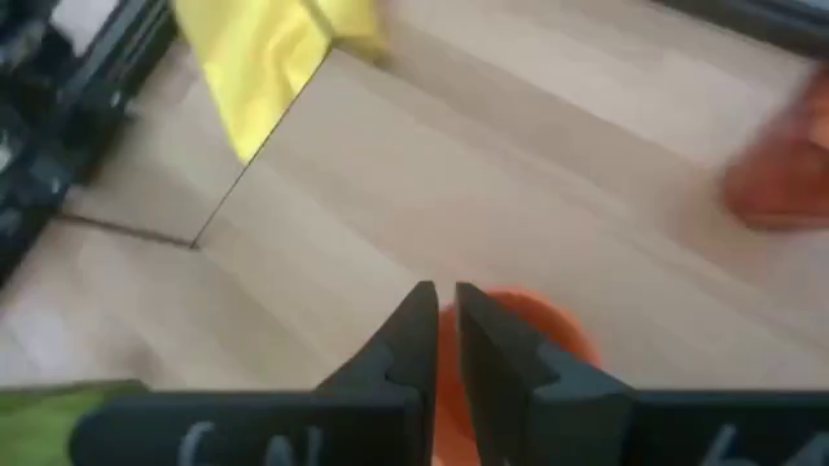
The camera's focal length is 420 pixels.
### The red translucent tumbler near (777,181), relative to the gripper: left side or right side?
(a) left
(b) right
b

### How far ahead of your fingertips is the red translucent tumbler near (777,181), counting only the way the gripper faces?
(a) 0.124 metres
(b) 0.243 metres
a

